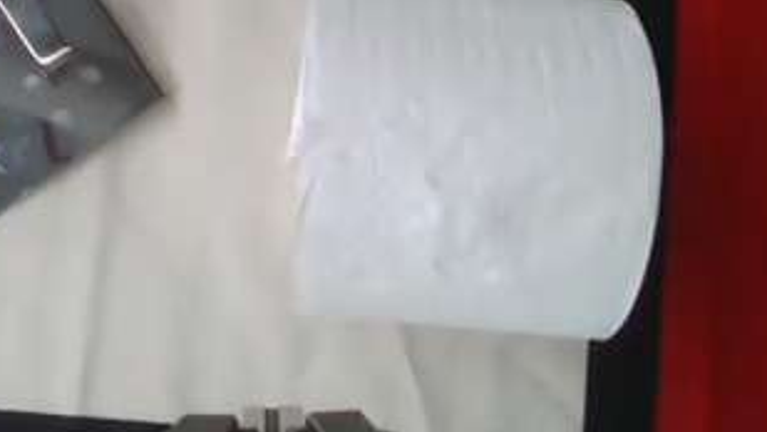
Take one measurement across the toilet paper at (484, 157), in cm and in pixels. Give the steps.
Real size: about 10.9 cm
Endpoints: (291, 141), (659, 173)
Size in the image = sqrt((659 - 291)^2 + (173 - 141)^2) = 369 px
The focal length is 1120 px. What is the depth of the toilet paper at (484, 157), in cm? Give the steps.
Depth = focal length * real size / size in the image = 1120 * 10.9 / 369 = 33.1 cm
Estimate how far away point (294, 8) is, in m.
0.448
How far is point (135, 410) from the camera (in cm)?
43.0
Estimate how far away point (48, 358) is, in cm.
43.2
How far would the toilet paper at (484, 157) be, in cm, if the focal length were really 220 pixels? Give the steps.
Depth = focal length * real size / size in the image = 220 * 10.9 / 369 = 6.5 cm
